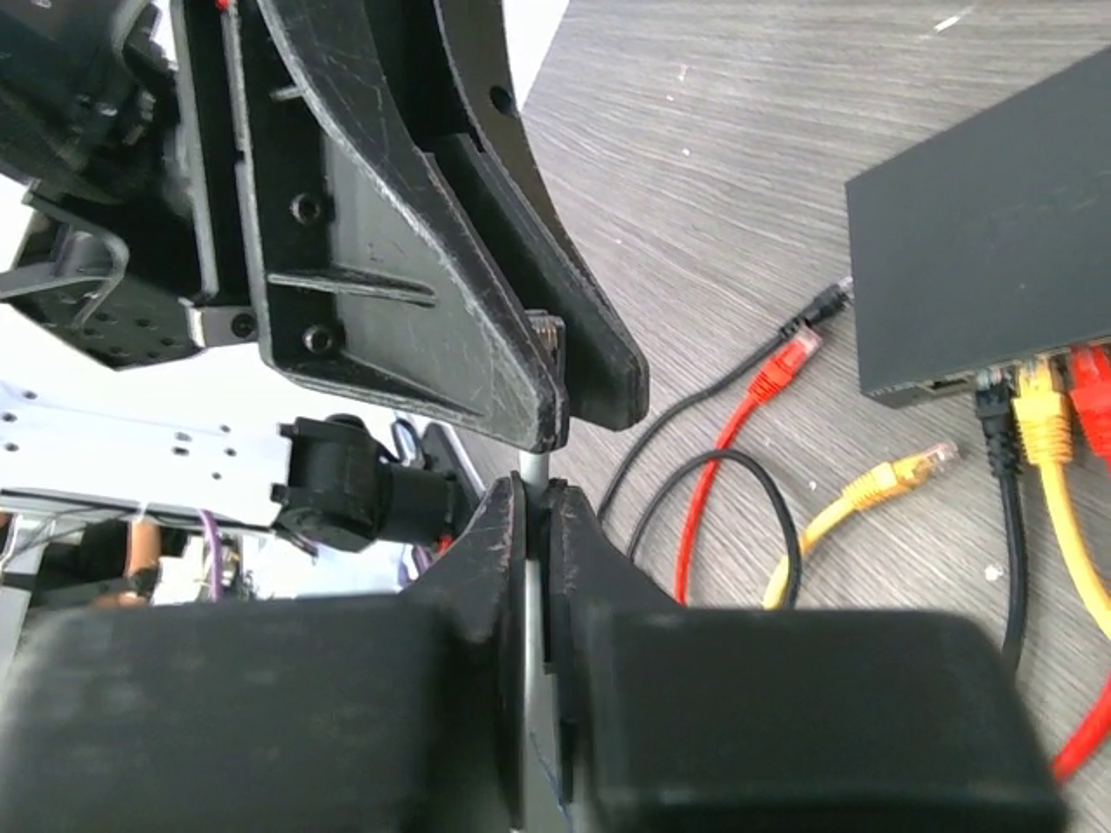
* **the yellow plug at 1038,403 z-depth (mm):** 219
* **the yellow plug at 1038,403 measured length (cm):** 3.5
